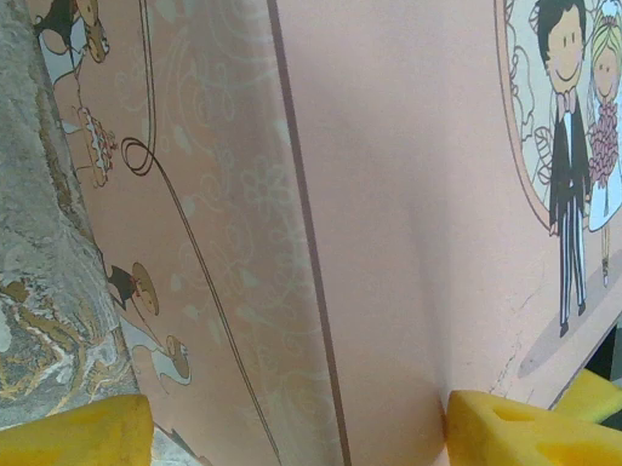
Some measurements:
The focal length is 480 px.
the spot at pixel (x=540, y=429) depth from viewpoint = 2.9 in
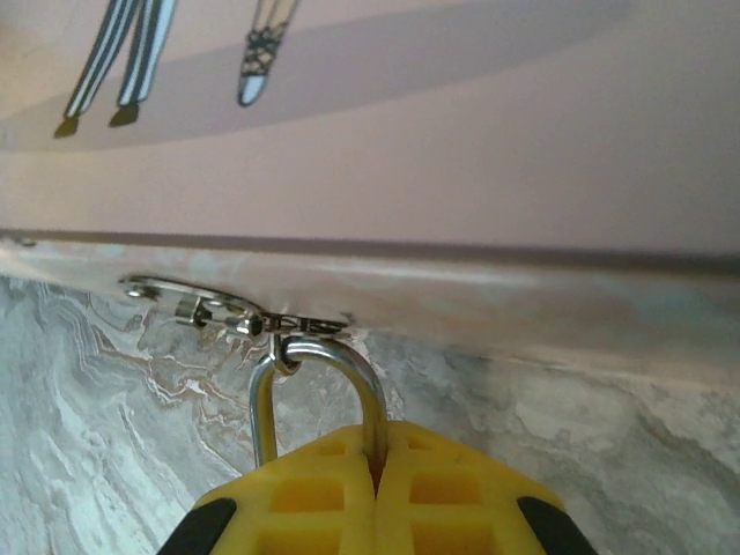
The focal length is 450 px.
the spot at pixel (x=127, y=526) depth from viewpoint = 6.0 in
